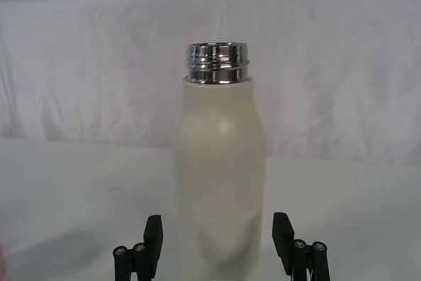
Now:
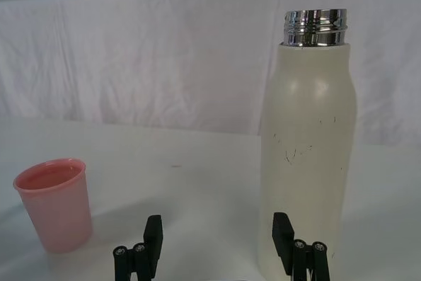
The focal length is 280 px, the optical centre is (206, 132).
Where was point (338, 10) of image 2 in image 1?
[237, 47]
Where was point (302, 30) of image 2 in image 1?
[203, 66]
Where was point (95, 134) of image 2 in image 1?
[32, 153]
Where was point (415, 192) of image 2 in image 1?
[347, 209]
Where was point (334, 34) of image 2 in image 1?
[235, 71]
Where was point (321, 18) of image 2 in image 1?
[221, 55]
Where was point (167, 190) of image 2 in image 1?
[99, 218]
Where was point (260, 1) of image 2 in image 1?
[203, 16]
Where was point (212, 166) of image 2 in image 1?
[152, 188]
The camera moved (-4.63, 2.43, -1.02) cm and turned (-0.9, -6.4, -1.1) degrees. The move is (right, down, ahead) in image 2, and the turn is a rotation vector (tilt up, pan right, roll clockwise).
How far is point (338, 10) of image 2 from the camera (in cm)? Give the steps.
Match in image 1: (237, 47)
Lens distortion: small
Corrected for the turn = (237, 47) rotated by (0.9, 6.4, 1.1) degrees = (271, 41)
Disparity in x = 271 - 338 = -67 px
Pixels from centre = 271 - 206 = 65 px
Depth = (focal length × move right - pixels from centre × move ahead) / disparity = (280 × (-4.63) - 65 × (-1.02)) / (-67) = (-1296.4 - (-66.3)) / (-67) = -1230.1 / (-67) = 18.4 cm
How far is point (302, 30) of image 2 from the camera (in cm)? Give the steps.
Match in image 1: (203, 66)
Lens distortion: small
Corrected for the turn = (203, 66) rotated by (0.9, 6.4, 1.1) degrees = (236, 61)
Disparity in x = 236 - 302 = -66 px
Pixels from centre = 236 - 206 = 30 px
Depth = (focal length × move right - pixels from centre × move ahead) / disparity = (280 × (-4.63) - 30 × (-1.02)) / (-66) = (-1296.4 - (-30.6)) / (-66) = -1265.8 / (-66) = 19.2 cm
